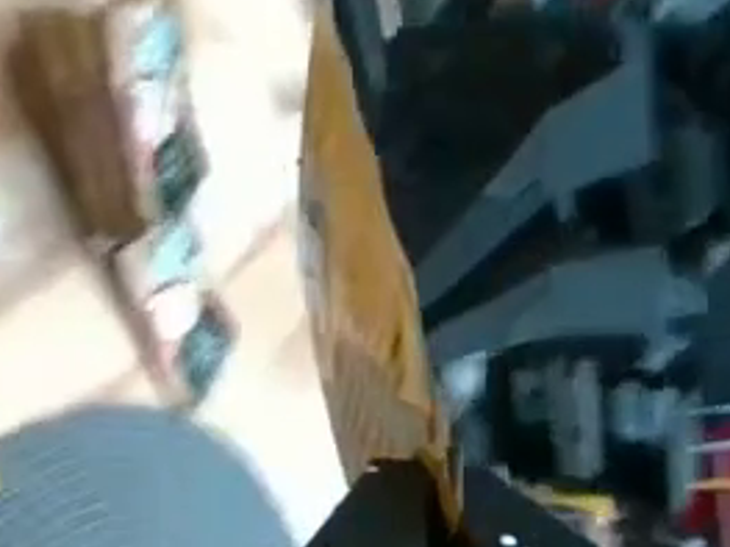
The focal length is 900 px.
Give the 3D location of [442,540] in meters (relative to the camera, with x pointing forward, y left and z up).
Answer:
(0.087, -0.008, -0.026)

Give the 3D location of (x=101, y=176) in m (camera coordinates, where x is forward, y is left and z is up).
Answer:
(0.287, 0.084, 0.031)

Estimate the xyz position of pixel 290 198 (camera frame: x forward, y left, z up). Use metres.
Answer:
(0.476, 0.040, 0.039)

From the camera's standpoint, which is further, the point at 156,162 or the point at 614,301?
the point at 156,162

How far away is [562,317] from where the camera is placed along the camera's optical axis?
0.180 m

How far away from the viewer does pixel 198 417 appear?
1.144ft

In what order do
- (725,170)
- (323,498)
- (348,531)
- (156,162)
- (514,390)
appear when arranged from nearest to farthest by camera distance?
(348,531) < (725,170) < (514,390) < (156,162) < (323,498)

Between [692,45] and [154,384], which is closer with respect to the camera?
[692,45]

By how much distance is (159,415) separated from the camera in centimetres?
32.2

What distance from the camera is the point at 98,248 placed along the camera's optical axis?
30.6cm

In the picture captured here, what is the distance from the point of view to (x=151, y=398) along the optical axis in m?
0.320

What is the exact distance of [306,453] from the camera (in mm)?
449

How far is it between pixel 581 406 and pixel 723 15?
4.17 inches

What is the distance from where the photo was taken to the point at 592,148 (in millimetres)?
178

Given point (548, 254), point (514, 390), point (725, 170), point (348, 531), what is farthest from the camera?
point (514, 390)

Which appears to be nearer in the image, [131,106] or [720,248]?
[720,248]

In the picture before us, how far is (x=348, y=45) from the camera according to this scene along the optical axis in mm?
587

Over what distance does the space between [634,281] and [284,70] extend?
0.334 m

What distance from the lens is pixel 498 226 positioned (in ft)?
0.543

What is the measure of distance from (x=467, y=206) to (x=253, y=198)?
28.2cm

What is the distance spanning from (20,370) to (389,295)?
7.29 inches

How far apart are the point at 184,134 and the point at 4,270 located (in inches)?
3.28

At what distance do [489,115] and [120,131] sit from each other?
0.461 feet
